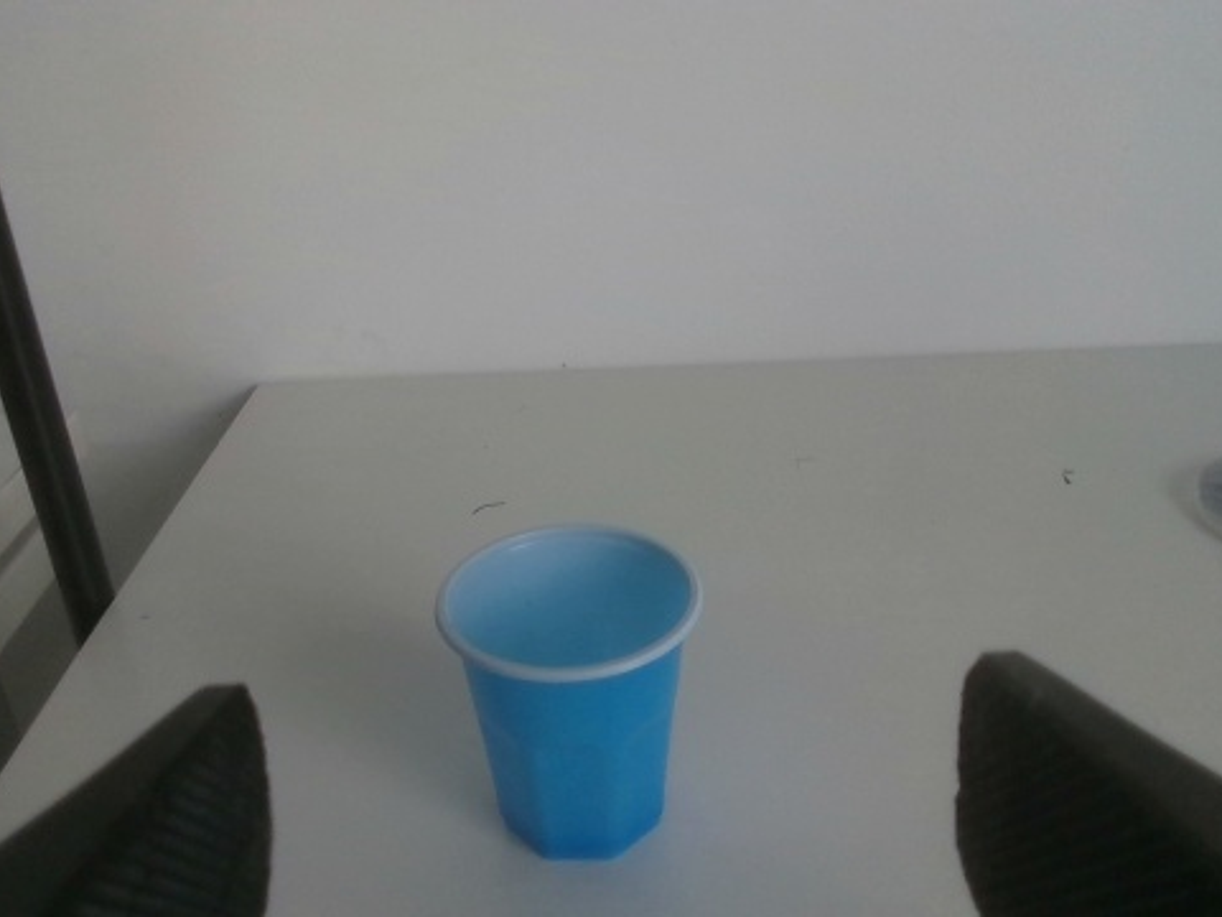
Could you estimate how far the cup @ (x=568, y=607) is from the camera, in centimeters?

35.2 cm

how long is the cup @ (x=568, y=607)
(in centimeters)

9.1 cm

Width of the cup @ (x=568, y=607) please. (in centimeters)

5.7 cm

